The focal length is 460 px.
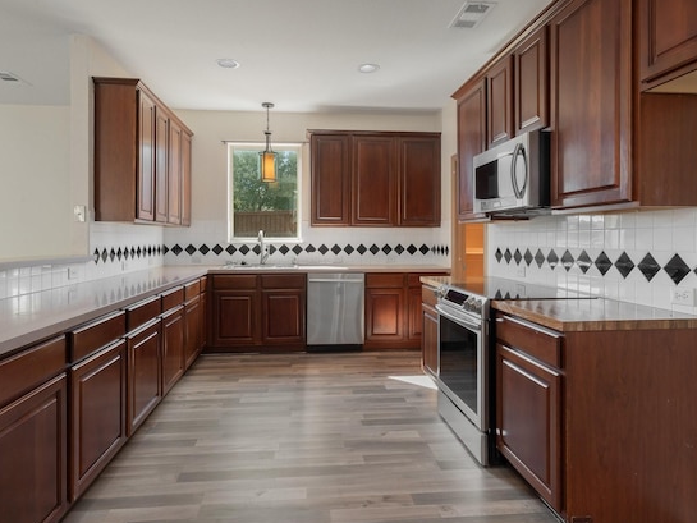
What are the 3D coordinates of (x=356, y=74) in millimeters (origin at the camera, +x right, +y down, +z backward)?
(67, -1687, -4193)

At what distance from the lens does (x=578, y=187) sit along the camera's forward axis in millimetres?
2128

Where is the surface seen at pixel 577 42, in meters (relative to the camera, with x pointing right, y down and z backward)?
(1.04, -1.00, -2.13)

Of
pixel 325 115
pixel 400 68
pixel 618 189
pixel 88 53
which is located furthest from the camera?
pixel 325 115

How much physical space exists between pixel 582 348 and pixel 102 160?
3384 mm

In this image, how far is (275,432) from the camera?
112 inches

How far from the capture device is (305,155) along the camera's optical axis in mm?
5500

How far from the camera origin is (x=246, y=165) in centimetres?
551

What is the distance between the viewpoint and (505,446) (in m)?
2.30

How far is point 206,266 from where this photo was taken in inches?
203

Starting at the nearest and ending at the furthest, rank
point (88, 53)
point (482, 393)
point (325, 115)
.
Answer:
point (482, 393)
point (88, 53)
point (325, 115)

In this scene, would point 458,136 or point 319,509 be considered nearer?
point 319,509

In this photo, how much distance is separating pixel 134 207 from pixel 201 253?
1.94 m

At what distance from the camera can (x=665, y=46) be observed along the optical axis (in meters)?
1.62

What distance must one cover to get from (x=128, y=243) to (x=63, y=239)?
188 cm

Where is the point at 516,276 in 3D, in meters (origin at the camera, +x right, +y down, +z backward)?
(1.22, 0.11, -3.41)

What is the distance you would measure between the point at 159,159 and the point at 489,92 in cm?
275

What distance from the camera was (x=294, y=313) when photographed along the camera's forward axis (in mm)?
4808

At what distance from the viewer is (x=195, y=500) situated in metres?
2.11

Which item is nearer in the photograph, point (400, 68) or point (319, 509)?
point (319, 509)

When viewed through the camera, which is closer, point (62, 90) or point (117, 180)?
point (117, 180)

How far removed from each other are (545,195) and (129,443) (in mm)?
2694

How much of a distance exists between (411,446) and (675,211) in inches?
69.8
